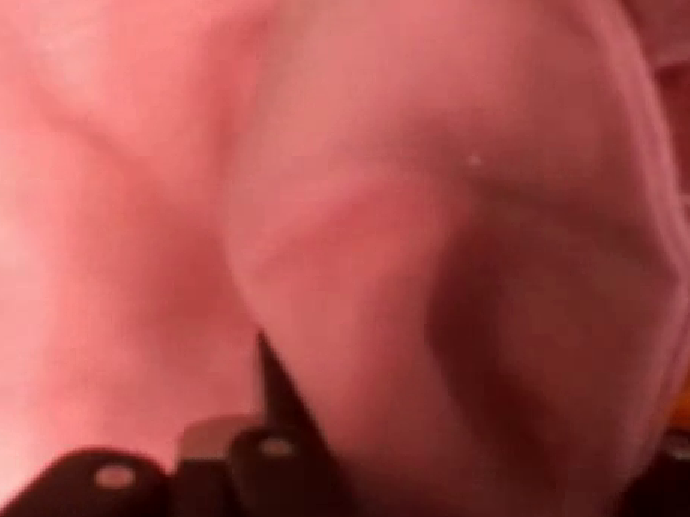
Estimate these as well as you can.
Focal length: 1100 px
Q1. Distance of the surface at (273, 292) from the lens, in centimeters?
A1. I'd estimate 14.2 centimeters.

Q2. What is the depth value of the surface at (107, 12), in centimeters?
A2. Its depth is about 15.8 centimeters.

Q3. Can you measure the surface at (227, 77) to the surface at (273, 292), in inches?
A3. Just about 1.4 inches.

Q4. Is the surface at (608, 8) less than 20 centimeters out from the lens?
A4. yes

